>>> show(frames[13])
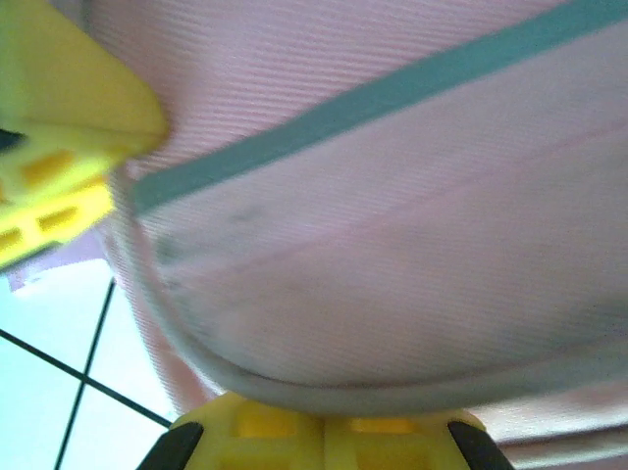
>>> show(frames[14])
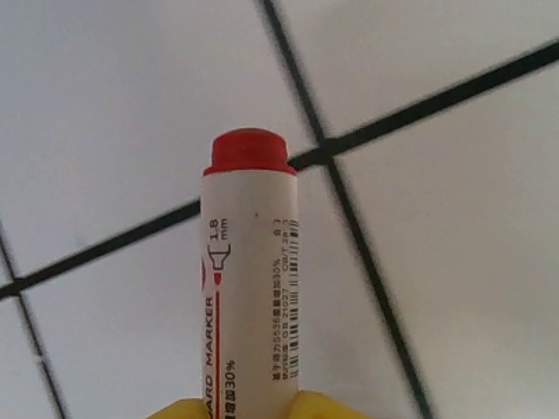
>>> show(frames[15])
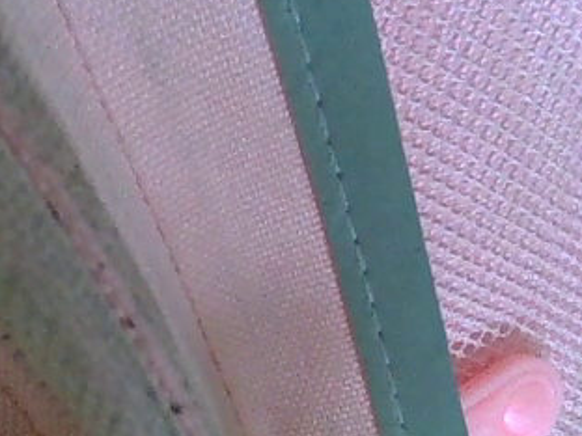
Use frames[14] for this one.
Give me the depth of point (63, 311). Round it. Approx. 15 centimetres.
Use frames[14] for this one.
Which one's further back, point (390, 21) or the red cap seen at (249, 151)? Point (390, 21).
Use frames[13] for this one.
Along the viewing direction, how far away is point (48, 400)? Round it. Approx. 21 centimetres.
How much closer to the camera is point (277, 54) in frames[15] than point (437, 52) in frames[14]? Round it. 3 centimetres.
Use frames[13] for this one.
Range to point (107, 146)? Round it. Approx. 8 centimetres.
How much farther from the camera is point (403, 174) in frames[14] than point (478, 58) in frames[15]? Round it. 2 centimetres.
